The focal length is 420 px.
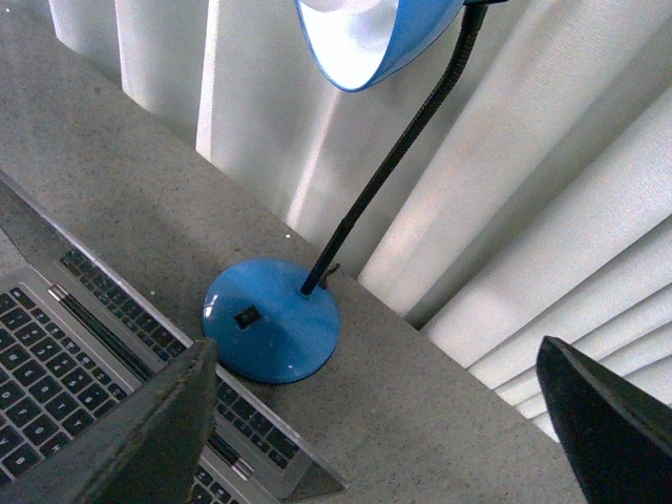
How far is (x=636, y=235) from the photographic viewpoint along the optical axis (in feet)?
0.930

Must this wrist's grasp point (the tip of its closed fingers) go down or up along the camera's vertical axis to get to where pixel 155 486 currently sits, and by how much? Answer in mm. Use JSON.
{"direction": "down", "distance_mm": 18}

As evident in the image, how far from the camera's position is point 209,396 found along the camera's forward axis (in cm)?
9.3

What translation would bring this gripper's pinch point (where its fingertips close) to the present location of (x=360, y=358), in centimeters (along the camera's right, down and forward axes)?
(1.7, 8.3, 33.4)

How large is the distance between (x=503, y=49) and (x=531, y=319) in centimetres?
22.7

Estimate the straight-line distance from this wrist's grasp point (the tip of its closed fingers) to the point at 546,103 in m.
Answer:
0.262

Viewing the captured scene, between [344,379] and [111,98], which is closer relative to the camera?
[344,379]

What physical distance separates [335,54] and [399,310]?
1.092 feet

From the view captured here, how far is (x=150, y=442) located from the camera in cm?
7.0

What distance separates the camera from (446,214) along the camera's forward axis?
14.64 inches

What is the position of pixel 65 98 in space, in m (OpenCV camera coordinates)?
(-0.347, -0.204, 0.529)

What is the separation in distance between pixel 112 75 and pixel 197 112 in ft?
0.505

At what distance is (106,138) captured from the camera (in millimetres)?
511

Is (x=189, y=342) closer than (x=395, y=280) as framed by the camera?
Yes

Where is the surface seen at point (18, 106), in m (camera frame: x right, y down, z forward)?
(-0.380, -0.180, 0.495)

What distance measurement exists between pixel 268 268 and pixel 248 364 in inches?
4.21

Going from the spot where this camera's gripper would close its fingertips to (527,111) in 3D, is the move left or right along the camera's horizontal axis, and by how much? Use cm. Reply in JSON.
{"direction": "right", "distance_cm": 12.6}

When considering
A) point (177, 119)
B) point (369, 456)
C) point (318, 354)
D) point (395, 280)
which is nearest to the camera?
point (369, 456)

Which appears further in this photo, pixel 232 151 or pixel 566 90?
pixel 232 151

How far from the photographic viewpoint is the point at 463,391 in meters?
0.450

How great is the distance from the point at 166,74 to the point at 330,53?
1.327ft

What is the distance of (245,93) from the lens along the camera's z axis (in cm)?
46.3

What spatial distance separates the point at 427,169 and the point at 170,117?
0.384m

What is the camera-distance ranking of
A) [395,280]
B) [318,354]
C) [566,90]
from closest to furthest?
[566,90] → [318,354] → [395,280]

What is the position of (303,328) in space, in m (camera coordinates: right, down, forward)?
(-0.032, 0.069, 0.410)

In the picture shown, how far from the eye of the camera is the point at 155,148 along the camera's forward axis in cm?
52.7

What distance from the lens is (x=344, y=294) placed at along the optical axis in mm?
480
